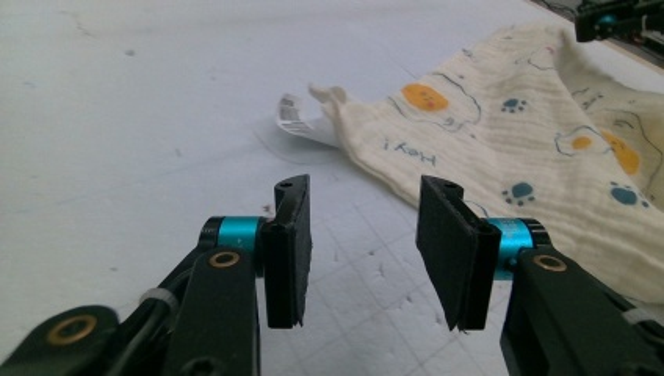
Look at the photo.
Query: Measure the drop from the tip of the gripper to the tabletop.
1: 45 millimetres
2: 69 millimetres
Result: 1
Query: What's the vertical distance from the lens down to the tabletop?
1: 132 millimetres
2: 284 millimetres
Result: 1
